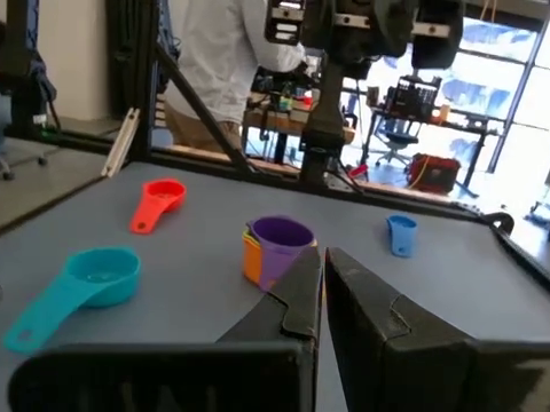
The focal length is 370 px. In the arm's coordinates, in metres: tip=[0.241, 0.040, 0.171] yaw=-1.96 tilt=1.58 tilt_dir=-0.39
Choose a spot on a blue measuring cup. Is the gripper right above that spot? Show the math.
Blue measuring cup: at (92, 286)
Going straight down, the gripper lands: below the image
Error right in the image ≈ -0.169 m
Error up in the image ≈ 0.192 m
Image right, in the arm's axes = (cos(yaw), sin(yaw)) = (cos(-1.96), sin(-1.96)) = (-0.379, -0.925)
Image up, in the arm's axes = (-sin(yaw), cos(yaw)) = (0.925, -0.379)
Move = error right * image right + error up * image up = -0.169 * (-0.379, -0.925) + 0.192 * (0.925, -0.379) = (0.242, 0.084) m
Goal = tip + move = (0.241, 0.040) + (0.242, 0.084) = (0.483, 0.124) m
Length of the move = sqrt(0.242^2 + 0.084^2) = 0.256 m
Lined up (within 0.02 m)? 0.256 >= 0.02, so no
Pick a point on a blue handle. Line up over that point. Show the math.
Blue handle: at (69, 292)
Going straight down, the gripper lands: below the image
Error right in the image ≈ -0.182 m
Error up in the image ≈ 0.180 m
Image right, in the arm's axes = (cos(yaw), sin(yaw)) = (cos(-1.96), sin(-1.96)) = (-0.379, -0.925)
Image up, in the arm's axes = (-sin(yaw), cos(yaw)) = (0.925, -0.379)
Move = error right * image right + error up * image up = -0.182 * (-0.379, -0.925) + 0.180 * (0.925, -0.379) = (0.235, 0.100) m
Goal = tip + move = (0.241, 0.040) + (0.235, 0.100) = (0.476, 0.140) m
Length of the move = sqrt(0.235^2 + 0.100^2) = 0.255 m
Already lined up (within 0.02 m)? 0.255 >= 0.02, so no
